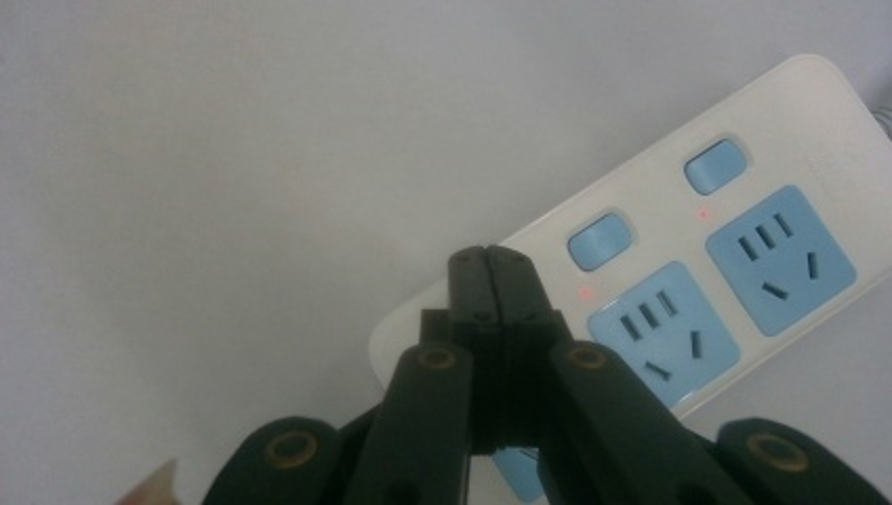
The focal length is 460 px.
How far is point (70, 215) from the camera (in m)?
0.158
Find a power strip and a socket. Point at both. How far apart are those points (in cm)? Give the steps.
Power strip: pixel (716, 247), depth ≈ 13.2 cm
Socket: pixel (779, 257), depth ≈ 13.2 cm
Gap across the image ≈ 1.9 cm
Depth gap = 13.2 − 13.2 = 0.0 cm
Straight-line distance = √(gap across the image² + depth gap²) = √(1.9² + 0.0²) = 1.9 cm
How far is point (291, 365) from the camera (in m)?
0.156
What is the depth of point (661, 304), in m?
0.131
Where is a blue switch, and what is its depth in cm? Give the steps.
Position in the image: (716, 165)
Edge pixels: (690, 183), (739, 151)
Size in pixels = √((739 − 690)² + (183 − 151)²) = 59 px
Real size ≈ 1.8 cm
Depth = focal length × real size / size in pixels = 460 × 1.8 / 59 = 14.0 cm
